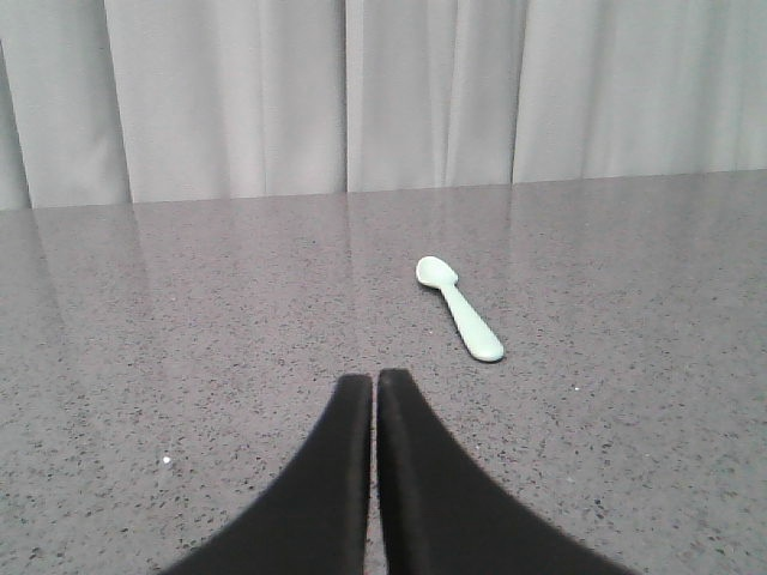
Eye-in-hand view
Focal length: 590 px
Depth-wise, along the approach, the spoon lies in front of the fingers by 34.5 centimetres.
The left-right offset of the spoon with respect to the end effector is 5.8 centimetres right.
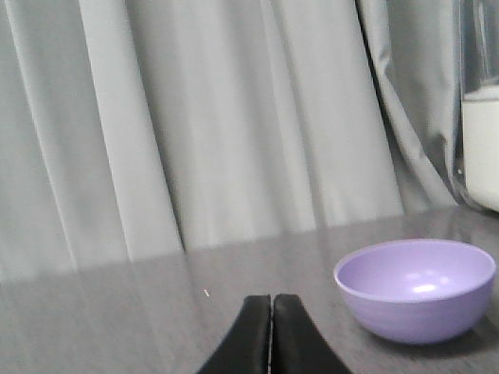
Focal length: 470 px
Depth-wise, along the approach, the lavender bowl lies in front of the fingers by 31.0 centimetres.
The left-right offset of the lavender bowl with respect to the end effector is 14.7 centimetres right.
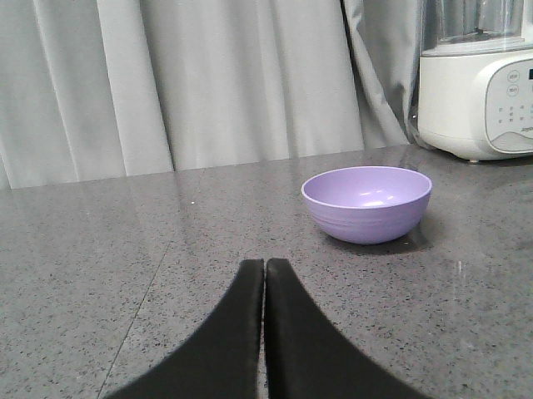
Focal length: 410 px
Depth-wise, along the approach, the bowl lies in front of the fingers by 25.9 centimetres.
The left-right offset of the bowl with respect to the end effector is 10.4 centimetres right.
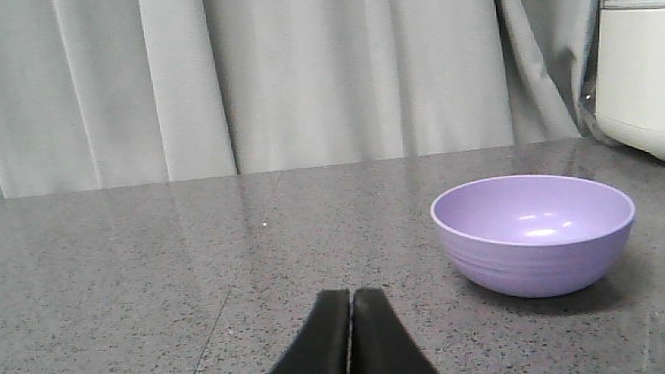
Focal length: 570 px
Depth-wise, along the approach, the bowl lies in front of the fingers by 21.6 centimetres.
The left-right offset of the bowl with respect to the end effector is 10.3 centimetres right.
